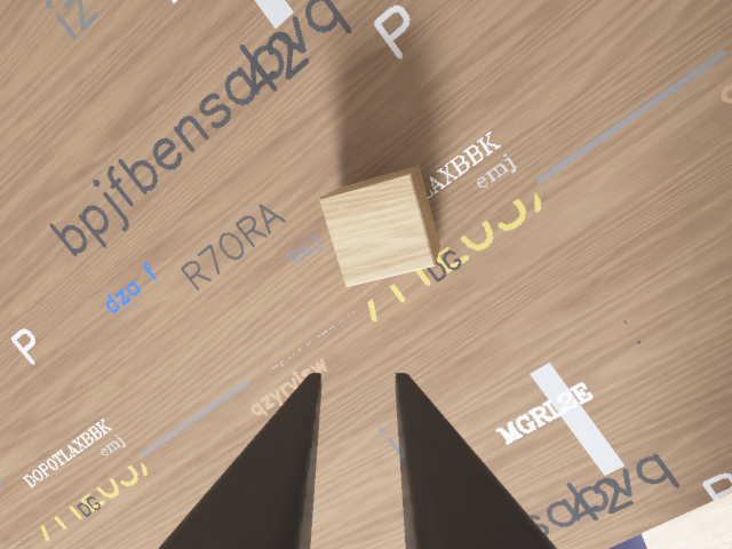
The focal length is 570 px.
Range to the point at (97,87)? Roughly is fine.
approx. 364 millimetres
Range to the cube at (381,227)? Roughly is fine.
approx. 302 millimetres
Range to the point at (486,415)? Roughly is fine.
approx. 375 millimetres
